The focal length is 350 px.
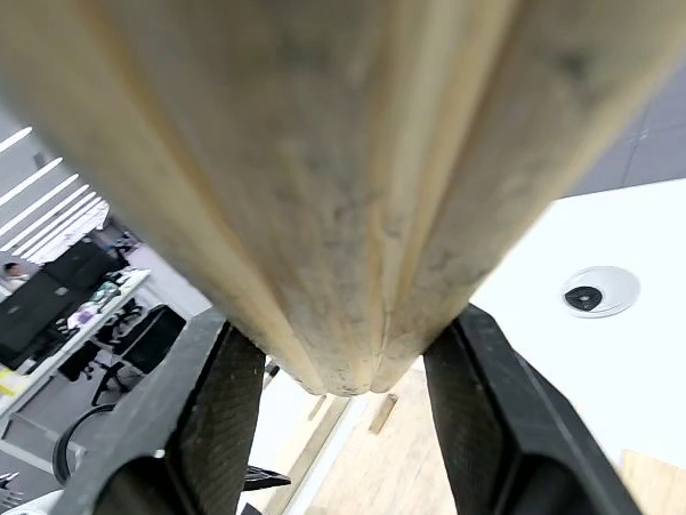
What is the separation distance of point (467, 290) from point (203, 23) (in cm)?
5.2

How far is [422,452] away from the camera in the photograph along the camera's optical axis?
0.836 feet

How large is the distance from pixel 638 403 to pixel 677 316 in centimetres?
7.4

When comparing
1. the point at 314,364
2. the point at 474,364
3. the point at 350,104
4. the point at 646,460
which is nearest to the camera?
the point at 350,104

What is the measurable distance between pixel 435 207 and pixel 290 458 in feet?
1.20

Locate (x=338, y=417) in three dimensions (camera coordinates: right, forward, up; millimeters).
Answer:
(-5, 367, -174)

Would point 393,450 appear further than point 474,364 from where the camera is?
Yes

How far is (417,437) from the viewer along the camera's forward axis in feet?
0.87

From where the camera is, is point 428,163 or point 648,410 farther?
point 648,410

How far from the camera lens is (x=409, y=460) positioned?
0.26m

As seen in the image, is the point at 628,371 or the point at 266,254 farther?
the point at 628,371

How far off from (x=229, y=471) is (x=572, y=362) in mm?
285

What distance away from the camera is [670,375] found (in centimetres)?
21.8

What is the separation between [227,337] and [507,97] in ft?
0.19

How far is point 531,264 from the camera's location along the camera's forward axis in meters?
0.36

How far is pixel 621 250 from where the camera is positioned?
0.31 metres

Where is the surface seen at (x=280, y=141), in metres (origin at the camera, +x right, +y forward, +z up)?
(-0.007, 0.038, 0.013)

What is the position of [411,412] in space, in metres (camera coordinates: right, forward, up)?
(0.058, 0.287, -0.132)

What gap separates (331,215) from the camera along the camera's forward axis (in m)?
0.05

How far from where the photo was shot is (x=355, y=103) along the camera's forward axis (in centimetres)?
3.6

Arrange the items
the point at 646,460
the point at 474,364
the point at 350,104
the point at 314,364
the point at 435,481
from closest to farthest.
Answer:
the point at 350,104 < the point at 474,364 < the point at 314,364 < the point at 646,460 < the point at 435,481

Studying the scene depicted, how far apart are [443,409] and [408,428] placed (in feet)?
0.77

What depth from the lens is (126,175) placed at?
0.04 m
